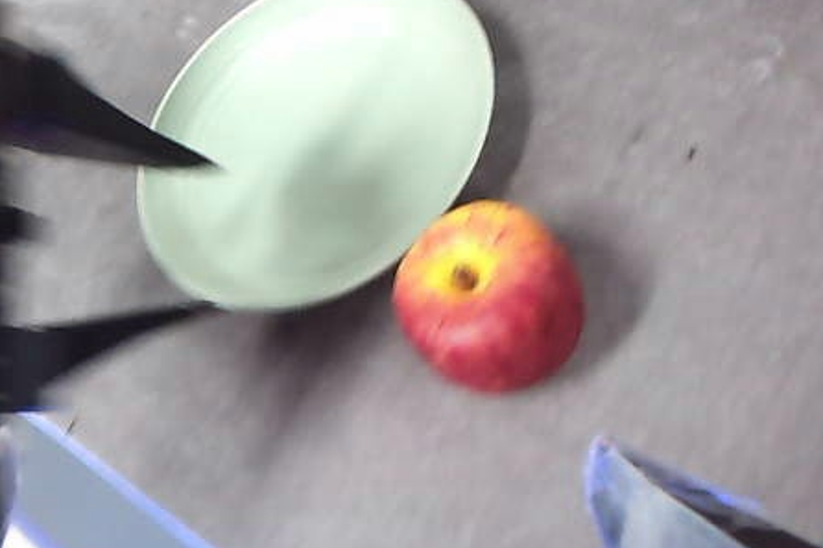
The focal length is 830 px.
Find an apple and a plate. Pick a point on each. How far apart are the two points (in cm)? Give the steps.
Apple: pixel (488, 301), depth ≈ 30.5 cm
Plate: pixel (336, 100), depth ≈ 46.0 cm
Difference in the image plane ≈ 12.2 cm
Depth difference = 46.0 - 30.5 = 15.5 cm
Distance = √(difference in the image plane² + depth difference²) = √(12.2² + 15.5²) = 19.7 cm
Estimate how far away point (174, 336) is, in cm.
44.4
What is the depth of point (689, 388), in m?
0.325
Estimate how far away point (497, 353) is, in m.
0.304
